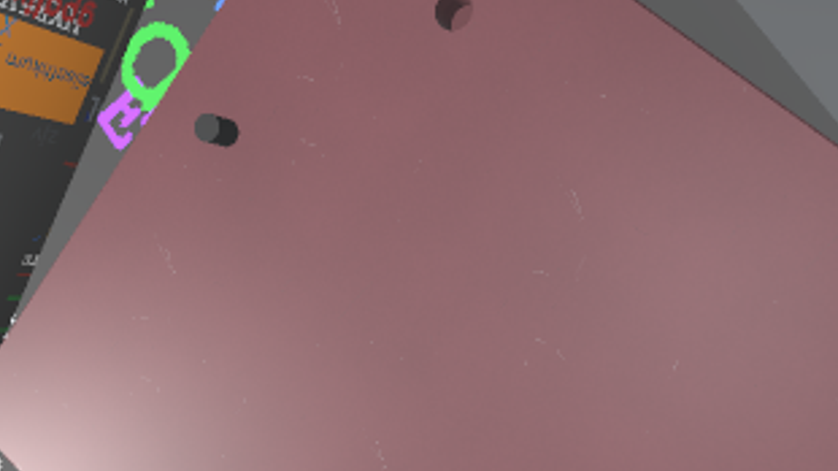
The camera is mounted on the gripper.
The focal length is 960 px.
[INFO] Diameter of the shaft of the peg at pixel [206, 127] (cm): 0.5
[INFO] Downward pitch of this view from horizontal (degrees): 69
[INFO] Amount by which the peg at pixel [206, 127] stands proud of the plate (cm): 0.7
